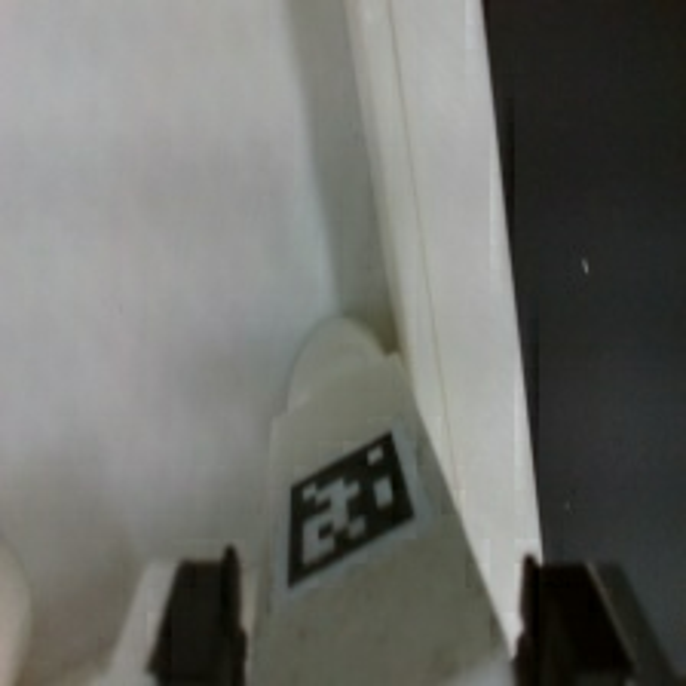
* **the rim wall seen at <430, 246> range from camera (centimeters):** 12
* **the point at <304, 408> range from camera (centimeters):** 11
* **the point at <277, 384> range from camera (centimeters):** 15
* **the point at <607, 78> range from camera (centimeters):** 14
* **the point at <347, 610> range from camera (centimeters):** 7
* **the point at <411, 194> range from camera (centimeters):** 11
